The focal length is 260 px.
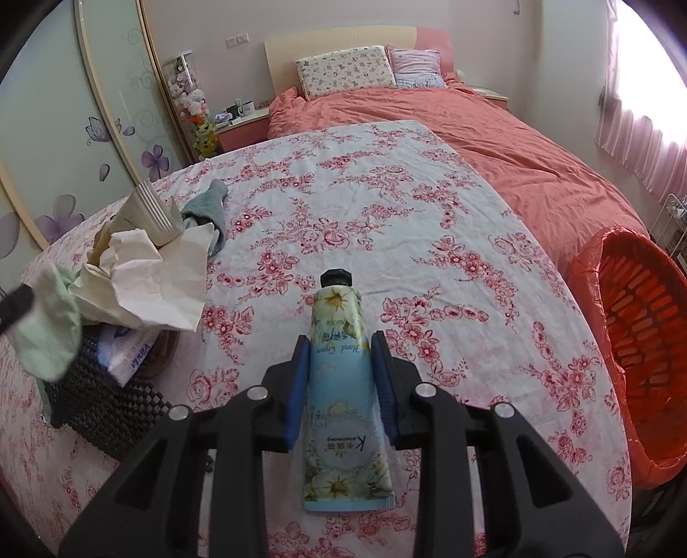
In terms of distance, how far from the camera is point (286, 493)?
0.088 m

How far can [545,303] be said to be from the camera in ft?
0.425

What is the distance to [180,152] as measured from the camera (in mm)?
1763

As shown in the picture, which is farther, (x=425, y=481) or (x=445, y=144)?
(x=445, y=144)

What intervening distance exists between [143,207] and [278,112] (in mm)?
1596

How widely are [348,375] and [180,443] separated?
6.9cm

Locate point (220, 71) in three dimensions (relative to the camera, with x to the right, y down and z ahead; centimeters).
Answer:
(-97.3, -167.3, 143.7)

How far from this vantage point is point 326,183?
0.772ft

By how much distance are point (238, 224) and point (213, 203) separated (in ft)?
0.096

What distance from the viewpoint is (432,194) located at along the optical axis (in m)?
0.209

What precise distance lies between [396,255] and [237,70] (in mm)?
2279

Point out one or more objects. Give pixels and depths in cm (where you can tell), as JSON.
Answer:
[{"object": "coral cover", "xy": [494, 129], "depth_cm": 96.5}, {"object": "hand cream tube", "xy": [339, 386], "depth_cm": 9.9}, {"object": "sock", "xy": [47, 326]}, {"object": "orange bin", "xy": [644, 344]}, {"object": "flowered table cover", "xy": [387, 193], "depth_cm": 21.4}, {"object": "tissue pack", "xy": [129, 356], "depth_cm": 11.2}]

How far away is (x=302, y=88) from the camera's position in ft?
4.934

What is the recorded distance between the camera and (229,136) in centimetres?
159.9

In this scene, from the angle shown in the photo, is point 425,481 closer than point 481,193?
Yes

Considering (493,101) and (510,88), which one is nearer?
(493,101)

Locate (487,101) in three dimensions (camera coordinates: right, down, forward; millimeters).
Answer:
(1013, -1251, 1314)

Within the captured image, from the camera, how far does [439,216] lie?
7.43 inches
